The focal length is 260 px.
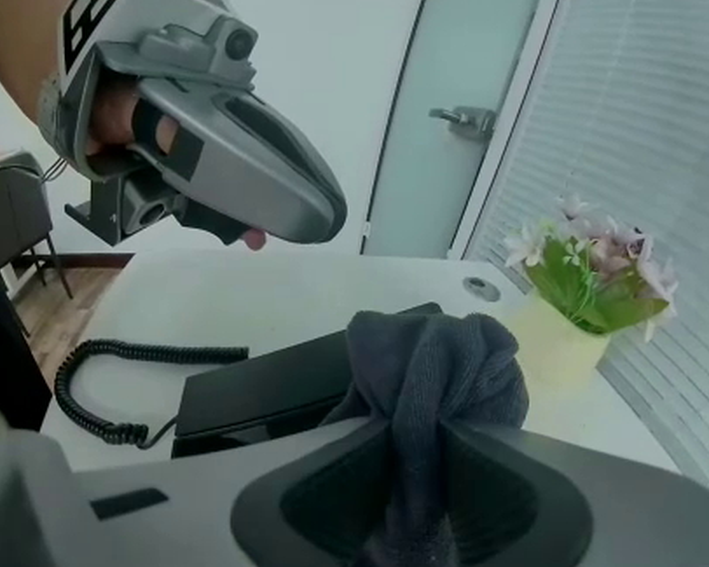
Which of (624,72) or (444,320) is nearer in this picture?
(444,320)

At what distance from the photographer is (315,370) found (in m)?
0.155

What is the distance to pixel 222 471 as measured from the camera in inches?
2.31

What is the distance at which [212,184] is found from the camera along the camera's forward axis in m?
0.101

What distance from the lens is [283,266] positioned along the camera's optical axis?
362mm

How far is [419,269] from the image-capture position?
415mm

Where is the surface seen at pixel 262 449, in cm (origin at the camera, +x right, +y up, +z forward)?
(-3.0, -5.0, 7.4)

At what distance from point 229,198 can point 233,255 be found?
0.936 feet

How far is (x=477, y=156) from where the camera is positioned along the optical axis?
0.547 metres

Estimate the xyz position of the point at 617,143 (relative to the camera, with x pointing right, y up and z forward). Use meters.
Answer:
(0.368, 0.211, 0.235)

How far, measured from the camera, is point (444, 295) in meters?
0.363

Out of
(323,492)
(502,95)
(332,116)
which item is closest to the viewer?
(323,492)

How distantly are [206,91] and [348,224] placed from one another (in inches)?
57.31

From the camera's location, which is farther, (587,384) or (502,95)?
(502,95)

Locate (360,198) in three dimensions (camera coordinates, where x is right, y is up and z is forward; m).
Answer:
(0.025, 0.482, 1.458)

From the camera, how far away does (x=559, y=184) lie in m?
0.347

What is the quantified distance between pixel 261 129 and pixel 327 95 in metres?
1.281

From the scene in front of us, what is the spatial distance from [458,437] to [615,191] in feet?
1.365

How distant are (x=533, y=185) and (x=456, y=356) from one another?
1.556ft

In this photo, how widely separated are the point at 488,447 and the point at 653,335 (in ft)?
1.161

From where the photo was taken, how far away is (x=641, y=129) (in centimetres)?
19.4

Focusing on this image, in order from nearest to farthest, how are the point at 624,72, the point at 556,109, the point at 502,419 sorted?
1. the point at 502,419
2. the point at 624,72
3. the point at 556,109
